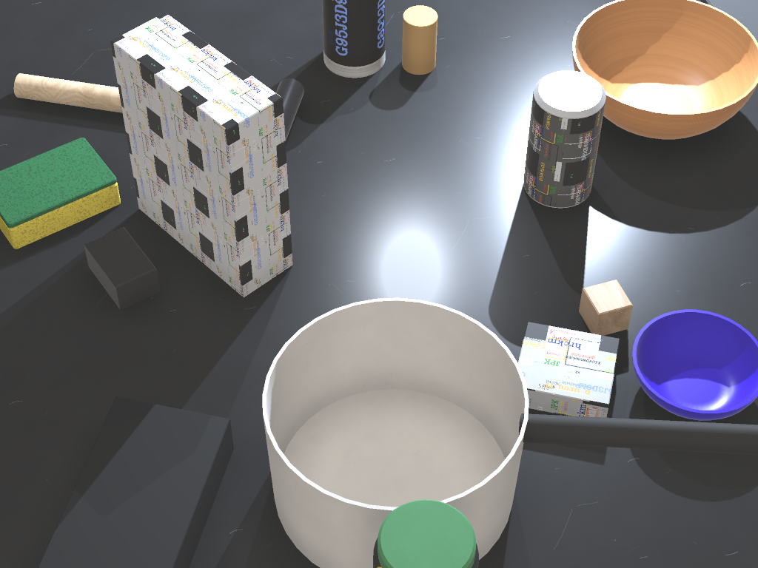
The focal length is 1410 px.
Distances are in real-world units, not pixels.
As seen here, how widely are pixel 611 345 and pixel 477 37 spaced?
465mm

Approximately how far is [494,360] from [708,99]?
0.49m

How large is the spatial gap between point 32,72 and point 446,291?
0.53 metres

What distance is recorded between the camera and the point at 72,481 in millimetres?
1146

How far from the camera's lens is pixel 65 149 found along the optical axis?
1361 millimetres

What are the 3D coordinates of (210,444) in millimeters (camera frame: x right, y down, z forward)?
(-133, 127, 1119)

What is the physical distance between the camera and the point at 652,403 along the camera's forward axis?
1.20m

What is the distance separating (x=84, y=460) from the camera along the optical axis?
1.16 metres

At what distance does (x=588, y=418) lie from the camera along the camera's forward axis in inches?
40.92

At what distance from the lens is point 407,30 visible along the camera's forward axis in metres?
1.46

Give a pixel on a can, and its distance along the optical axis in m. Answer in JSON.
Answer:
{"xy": [563, 138], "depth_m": 1.288}

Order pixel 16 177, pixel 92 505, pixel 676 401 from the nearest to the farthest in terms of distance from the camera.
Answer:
pixel 92 505 → pixel 676 401 → pixel 16 177

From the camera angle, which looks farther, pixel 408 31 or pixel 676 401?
pixel 408 31

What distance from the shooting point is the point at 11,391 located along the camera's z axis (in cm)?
120.8

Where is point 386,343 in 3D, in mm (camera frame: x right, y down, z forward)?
(6, 49, 1163)

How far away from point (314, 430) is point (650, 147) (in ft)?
1.58

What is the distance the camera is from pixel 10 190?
52.07 inches

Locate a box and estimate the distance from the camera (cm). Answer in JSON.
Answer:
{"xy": [206, 151], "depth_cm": 117.9}
